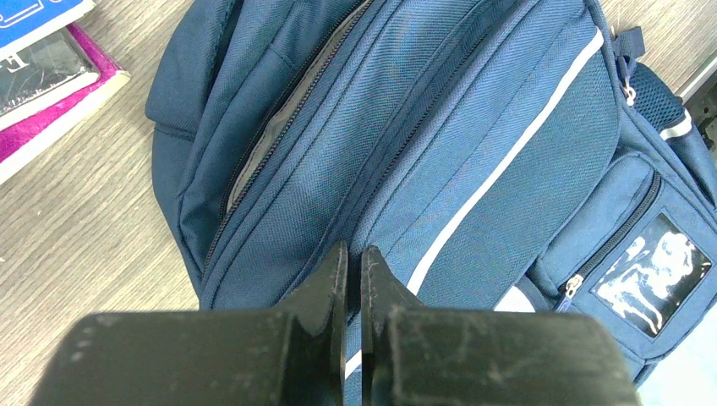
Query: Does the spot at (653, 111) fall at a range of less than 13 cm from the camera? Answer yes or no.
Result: no
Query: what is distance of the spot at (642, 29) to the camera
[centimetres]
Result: approx. 32.9 cm
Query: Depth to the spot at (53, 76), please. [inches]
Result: approx. 7.0 in
